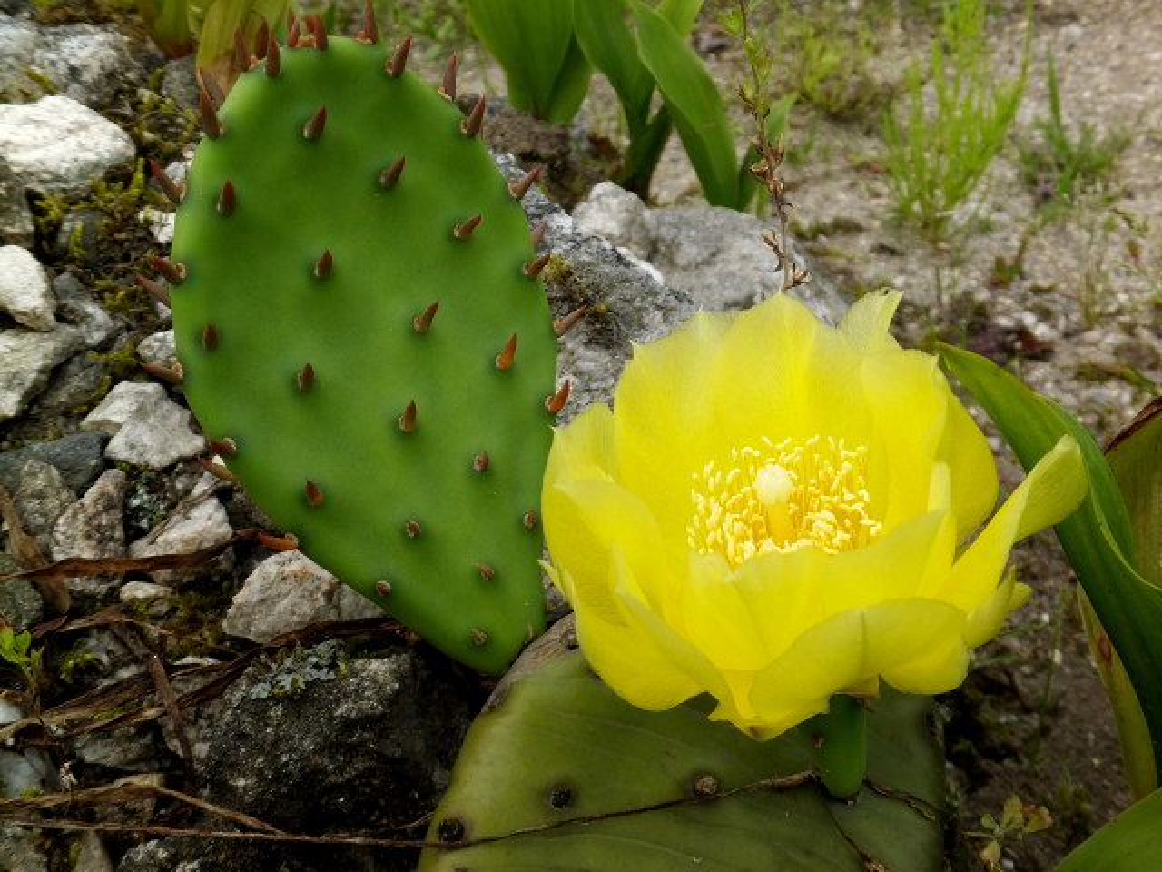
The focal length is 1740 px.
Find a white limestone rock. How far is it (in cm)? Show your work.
Location: (291, 598)
Edges: (231, 605), (382, 609)
Size in the image = √((382 − 231)² + (609 − 605)²) = 151 px
Real size ≈ 3.2 cm
Distance = focal length × real size / size in the image = 1740 × 3.2 / 151 = 36.9 cm
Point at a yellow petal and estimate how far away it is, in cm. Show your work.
Location: (669, 418)
Edges: (669, 544), (698, 313)
Size in the image = √((698 − 669)² + (544 − 313)²) = 233 px
Real size ≈ 3.7 cm
Distance = focal length × real size / size in the image = 1740 × 3.7 / 233 = 27.6 cm
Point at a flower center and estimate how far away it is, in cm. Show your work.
Location: (783, 500)
Edges: (692, 516), (866, 487)
Size in the image = √((866 − 692)² + (516 − 487)²) = 176 px
Real size ≈ 2.8 cm
Distance = focal length × real size / size in the image = 1740 × 2.8 / 176 = 27.7 cm
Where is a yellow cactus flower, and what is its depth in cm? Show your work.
Location: (787, 518)
Edges: (547, 529), (1077, 504)
Size in the image = √((1077 − 547)² + (529 − 504)²) = 531 px
Real size ≈ 8.0 cm
Distance = focal length × real size / size in the image = 1740 × 8.0 / 531 = 26.2 cm
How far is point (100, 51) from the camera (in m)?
0.484
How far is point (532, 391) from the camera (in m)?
0.331
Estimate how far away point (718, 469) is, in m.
0.282
